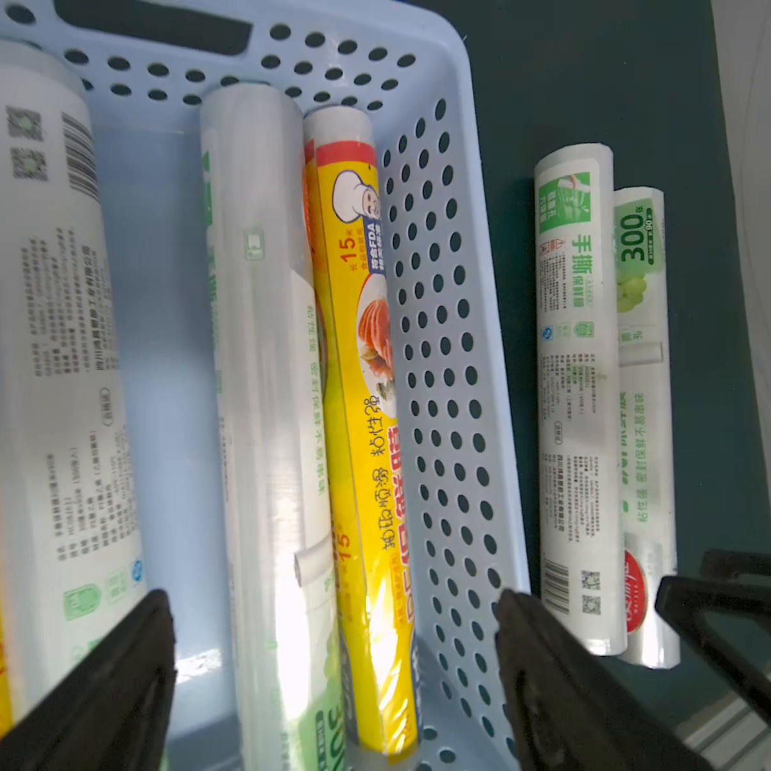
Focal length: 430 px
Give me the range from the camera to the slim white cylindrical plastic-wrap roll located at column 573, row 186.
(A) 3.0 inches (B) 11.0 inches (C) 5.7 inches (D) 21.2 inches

B

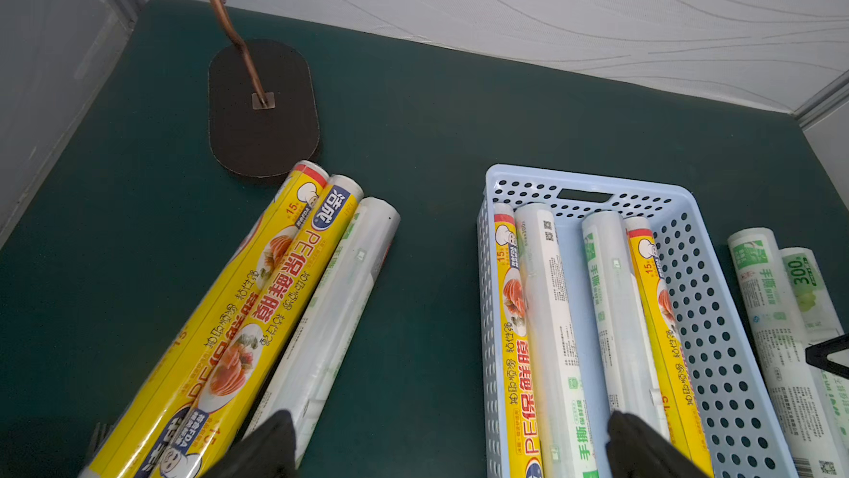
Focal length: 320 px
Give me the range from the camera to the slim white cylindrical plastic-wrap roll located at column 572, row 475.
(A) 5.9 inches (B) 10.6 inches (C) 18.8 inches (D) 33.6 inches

B

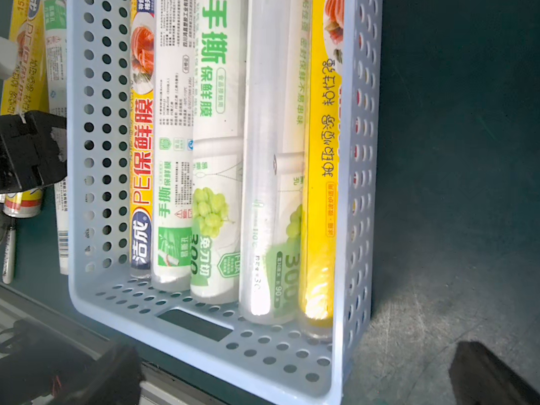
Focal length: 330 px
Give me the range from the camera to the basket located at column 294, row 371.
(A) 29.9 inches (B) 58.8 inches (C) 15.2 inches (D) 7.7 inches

D

